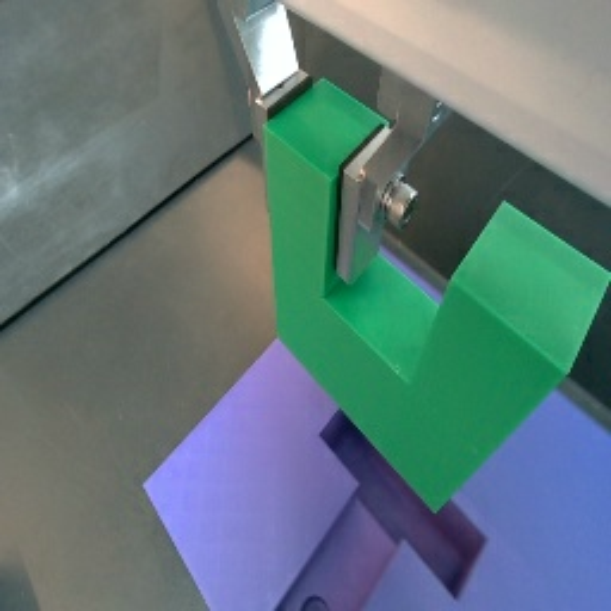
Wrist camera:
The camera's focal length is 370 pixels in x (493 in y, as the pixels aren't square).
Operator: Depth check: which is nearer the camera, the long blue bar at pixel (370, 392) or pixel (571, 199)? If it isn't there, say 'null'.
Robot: null
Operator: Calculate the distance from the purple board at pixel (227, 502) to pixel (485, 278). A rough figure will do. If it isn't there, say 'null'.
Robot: roughly 190 millimetres
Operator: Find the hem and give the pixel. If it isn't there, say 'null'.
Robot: null
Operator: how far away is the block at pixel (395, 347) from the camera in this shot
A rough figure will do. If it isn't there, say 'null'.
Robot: roughly 139 millimetres
